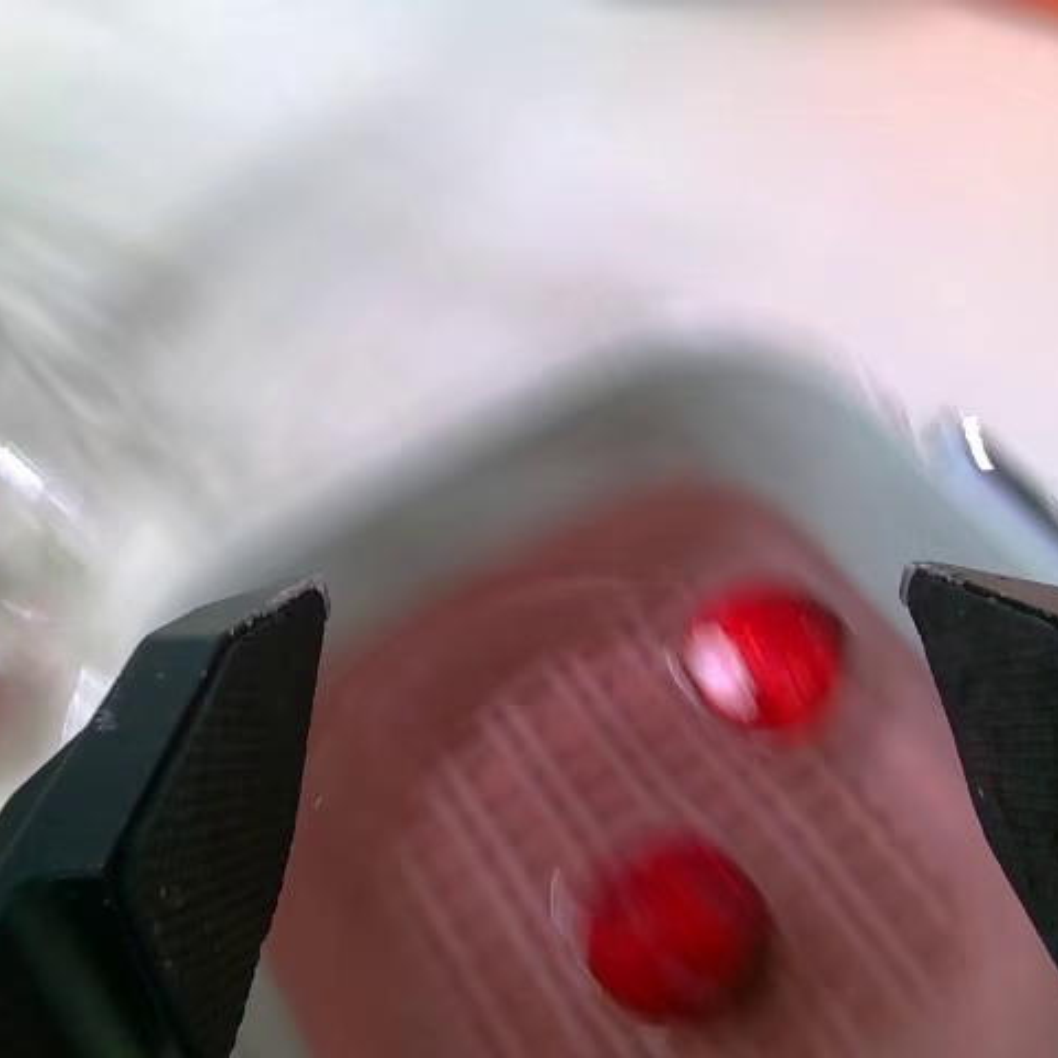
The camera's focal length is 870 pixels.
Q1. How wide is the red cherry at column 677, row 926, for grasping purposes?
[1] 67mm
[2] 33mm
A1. [2] 33mm

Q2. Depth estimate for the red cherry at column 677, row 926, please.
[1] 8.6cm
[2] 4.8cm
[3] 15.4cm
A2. [3] 15.4cm

